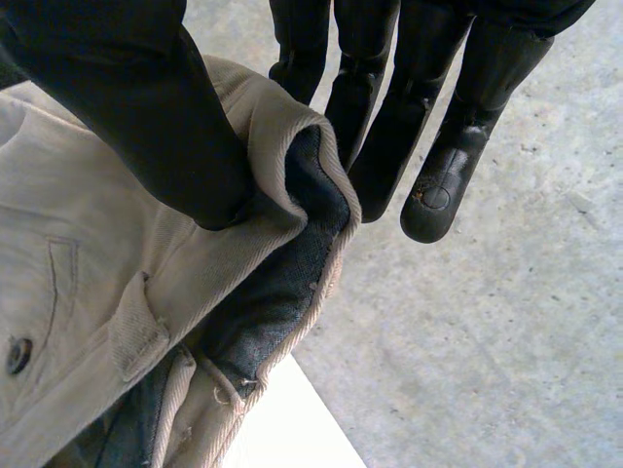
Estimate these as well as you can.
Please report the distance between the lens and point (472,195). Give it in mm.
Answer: Roughly 667 mm from the viewpoint.
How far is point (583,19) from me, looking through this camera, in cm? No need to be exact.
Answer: Looks like 63 cm.
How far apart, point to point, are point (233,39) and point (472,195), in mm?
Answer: roughly 590 mm
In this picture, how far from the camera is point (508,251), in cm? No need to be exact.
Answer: Roughly 65 cm.
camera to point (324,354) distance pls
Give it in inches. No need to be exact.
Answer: 29 in from the camera.
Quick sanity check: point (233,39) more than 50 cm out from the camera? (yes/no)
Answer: yes
